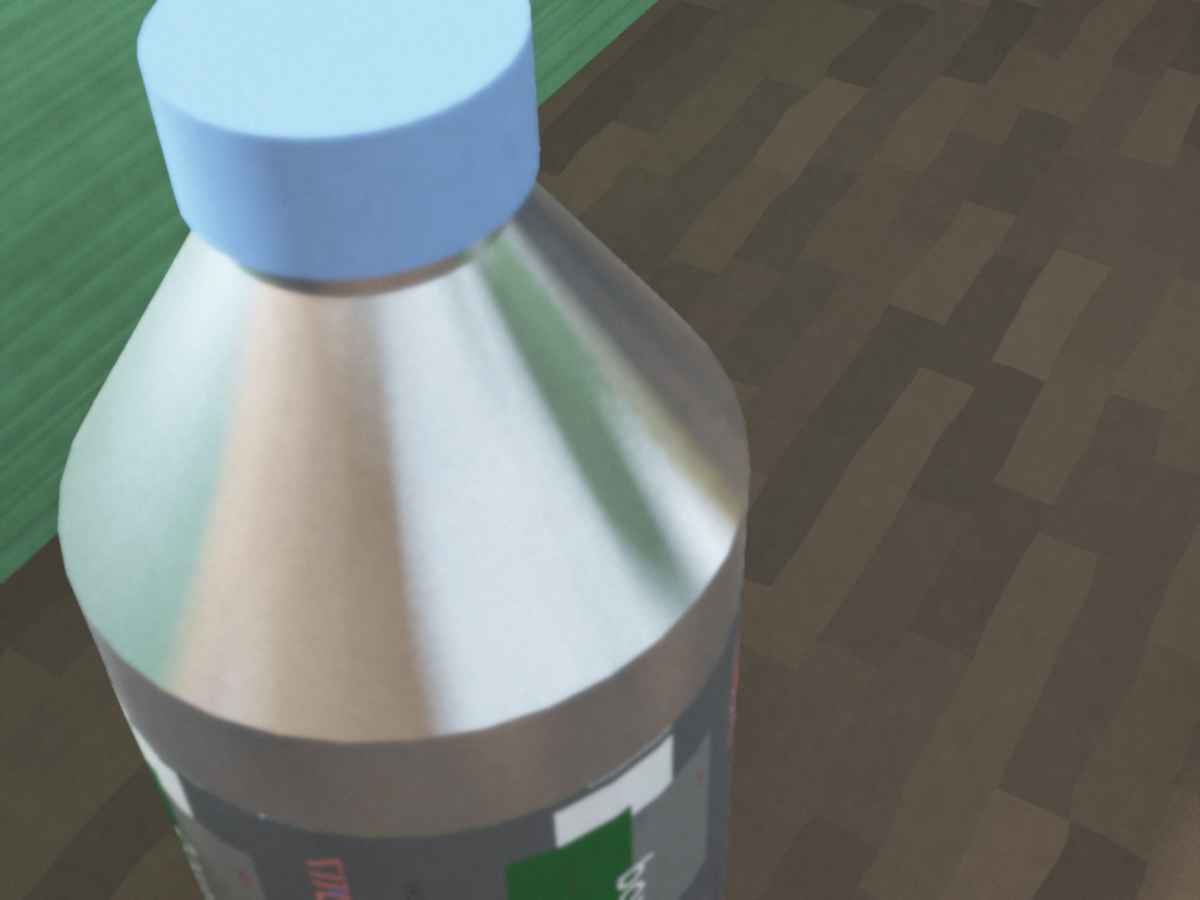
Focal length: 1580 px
Tell me: the surface at [1002, 586] or the surface at [513, 48], which is nearer the camera?
a) the surface at [513, 48]
b) the surface at [1002, 586]
a
Tell me the distance from the camera to the bottle at [407, 486].
a) 8.4 inches
b) 3.0 inches
c) 5.0 inches
c
Is the gap between the camera and the surface at [349, 251] smaller than 3 inches?
a) No
b) Yes
a
What distance separates the surface at [866, 598] from the camera?
a) 17.4 inches
b) 27.4 inches
c) 43.2 inches
d) 11.0 inches
d
Tell me how far it is between the bottle at [407, 486] and the surface at [1002, 586].
a) 7.0 inches
b) 3.5 inches
c) 13.8 inches
a
State how much farther from the camera the surface at [744, 477] is than the surface at [258, 186].
a) 0.4 inches
b) 2.8 inches
c) 0.7 inches
d) 1.4 inches
d
Where along the depth axis is the surface at [339, 558], counting from the camera?
a) 2.6 inches
b) 19.8 inches
c) 5.1 inches
d) 10.0 inches
c
